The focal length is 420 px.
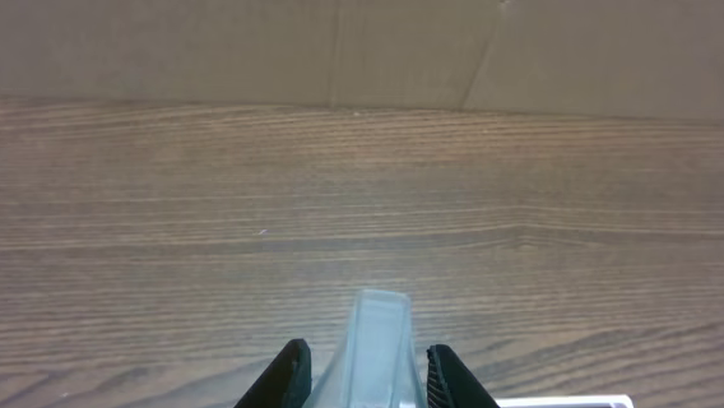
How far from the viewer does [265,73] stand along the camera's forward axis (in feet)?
1.298

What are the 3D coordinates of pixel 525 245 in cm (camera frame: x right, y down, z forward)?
(14.6, 3.7, 36.2)

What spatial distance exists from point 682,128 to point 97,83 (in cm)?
64.8

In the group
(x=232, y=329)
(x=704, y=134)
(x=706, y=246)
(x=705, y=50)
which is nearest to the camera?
(x=232, y=329)

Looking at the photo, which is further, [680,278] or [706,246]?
[706,246]

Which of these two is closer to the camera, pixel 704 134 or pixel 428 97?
pixel 428 97

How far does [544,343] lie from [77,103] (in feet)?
1.518

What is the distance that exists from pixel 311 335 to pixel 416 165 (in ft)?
0.632

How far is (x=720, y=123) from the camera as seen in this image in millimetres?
513

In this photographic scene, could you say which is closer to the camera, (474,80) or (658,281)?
(658,281)

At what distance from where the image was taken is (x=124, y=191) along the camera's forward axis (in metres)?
0.346

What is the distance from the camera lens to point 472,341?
0.996 ft

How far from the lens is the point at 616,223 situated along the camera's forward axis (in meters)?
0.390

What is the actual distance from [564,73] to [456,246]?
231mm

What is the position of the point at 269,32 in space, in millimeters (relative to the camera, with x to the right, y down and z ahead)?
(-79, -148, 362)

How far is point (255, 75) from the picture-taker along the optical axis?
397 millimetres

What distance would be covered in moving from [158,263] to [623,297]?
378 millimetres

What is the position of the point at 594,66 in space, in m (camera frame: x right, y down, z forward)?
(0.244, -0.143, 0.425)

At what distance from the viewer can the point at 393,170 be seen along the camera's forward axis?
39.6 centimetres

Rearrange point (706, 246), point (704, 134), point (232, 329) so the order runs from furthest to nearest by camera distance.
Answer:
1. point (704, 134)
2. point (706, 246)
3. point (232, 329)

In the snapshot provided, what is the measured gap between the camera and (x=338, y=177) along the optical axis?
38.2 cm

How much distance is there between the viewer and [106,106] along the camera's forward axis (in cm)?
40.0

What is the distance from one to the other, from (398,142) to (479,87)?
108 millimetres
